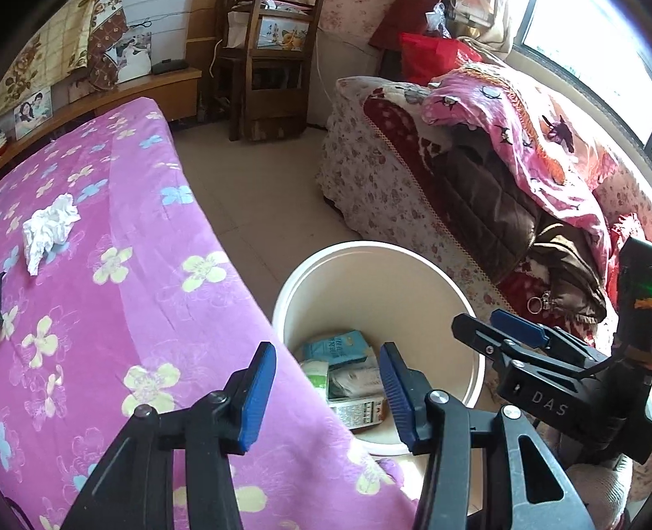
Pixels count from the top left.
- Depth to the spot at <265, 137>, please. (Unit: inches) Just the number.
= 45.9
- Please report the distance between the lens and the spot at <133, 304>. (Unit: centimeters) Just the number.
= 13.5
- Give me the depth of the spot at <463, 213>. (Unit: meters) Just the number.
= 0.443
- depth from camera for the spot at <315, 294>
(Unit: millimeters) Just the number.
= 338
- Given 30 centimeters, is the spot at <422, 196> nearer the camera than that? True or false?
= False.
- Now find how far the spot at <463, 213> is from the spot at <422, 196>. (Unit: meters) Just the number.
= 0.130
